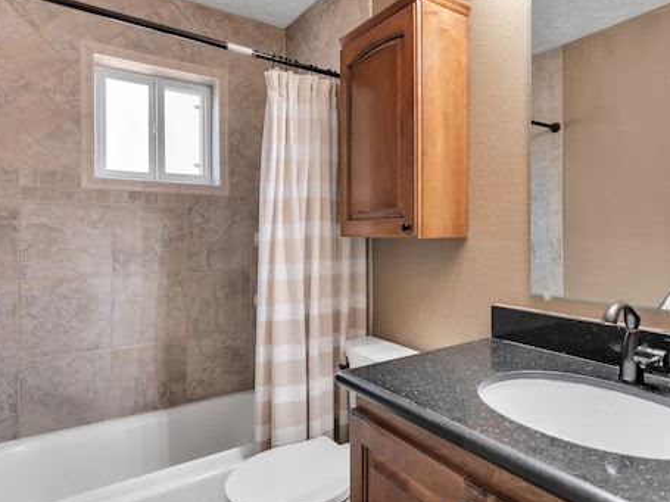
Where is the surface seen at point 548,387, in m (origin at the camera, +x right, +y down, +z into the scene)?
(0.52, 0.33, 1.00)

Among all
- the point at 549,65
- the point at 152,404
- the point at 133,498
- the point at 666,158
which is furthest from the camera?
the point at 152,404

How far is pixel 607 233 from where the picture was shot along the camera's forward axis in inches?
42.8

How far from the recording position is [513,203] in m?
1.31

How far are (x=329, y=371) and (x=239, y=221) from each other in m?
1.05

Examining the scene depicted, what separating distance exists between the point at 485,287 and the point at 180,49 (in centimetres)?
199

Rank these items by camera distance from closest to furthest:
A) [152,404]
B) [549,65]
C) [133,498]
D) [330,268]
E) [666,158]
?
1. [666,158]
2. [549,65]
3. [133,498]
4. [330,268]
5. [152,404]

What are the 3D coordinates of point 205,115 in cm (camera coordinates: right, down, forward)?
(-73, -77, 246)

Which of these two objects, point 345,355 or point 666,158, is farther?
point 345,355

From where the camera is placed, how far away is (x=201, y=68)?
92.4 inches

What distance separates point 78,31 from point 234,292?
4.85 feet

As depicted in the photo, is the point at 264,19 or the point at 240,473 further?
the point at 264,19

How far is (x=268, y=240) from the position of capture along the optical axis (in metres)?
1.77

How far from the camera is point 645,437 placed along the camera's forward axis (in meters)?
0.84

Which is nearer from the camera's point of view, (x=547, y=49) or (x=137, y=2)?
(x=547, y=49)

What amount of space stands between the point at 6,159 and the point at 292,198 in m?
1.27

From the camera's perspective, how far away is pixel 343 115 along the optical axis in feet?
5.62

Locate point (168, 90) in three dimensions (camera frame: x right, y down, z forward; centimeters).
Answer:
(-90, -88, 238)

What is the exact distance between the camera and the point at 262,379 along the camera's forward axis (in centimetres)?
181

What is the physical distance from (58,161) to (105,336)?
85 cm

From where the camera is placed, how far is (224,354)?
8.12 ft

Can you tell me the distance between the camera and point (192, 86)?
242 centimetres

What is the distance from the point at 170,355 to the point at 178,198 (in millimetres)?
829
